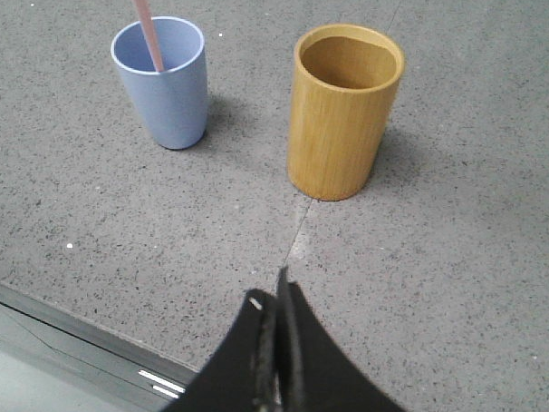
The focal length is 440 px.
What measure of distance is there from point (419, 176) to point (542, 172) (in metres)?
0.119

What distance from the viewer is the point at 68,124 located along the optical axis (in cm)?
46.8

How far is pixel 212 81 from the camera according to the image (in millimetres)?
511

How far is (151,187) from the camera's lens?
423 mm

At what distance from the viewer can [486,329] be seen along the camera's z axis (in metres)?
0.350

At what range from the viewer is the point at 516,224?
15.97 inches

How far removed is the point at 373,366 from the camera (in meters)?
0.333

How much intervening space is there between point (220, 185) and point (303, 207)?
8.2 centimetres

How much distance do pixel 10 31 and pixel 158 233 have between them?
1.227 ft

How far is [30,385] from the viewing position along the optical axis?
1.084 m

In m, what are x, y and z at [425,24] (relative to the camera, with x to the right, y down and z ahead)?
(0.194, -0.234, 0.580)

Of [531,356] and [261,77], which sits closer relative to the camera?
[531,356]

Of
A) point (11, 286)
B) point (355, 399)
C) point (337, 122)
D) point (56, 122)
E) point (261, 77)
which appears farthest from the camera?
point (261, 77)

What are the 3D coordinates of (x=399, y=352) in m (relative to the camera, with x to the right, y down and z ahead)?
(0.094, 0.109, 0.339)

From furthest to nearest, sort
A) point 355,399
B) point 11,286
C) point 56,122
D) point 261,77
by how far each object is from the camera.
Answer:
point 261,77, point 56,122, point 11,286, point 355,399

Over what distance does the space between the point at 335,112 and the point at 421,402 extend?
0.213m

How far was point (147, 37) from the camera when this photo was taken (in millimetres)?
301

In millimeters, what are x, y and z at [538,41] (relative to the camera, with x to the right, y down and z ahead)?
(329, -205, 563)

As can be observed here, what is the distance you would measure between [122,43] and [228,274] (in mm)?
219

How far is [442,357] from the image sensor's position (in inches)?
13.28

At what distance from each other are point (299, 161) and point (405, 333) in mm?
163

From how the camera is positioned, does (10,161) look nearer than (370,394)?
No

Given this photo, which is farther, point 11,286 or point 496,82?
point 496,82
